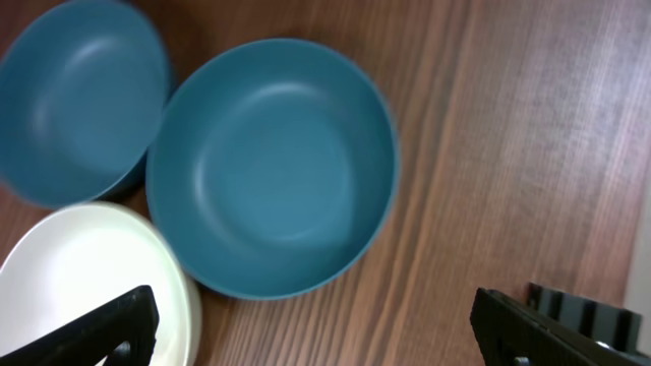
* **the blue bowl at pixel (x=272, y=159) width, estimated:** 0.20 m
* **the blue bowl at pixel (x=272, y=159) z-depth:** 0.30 m
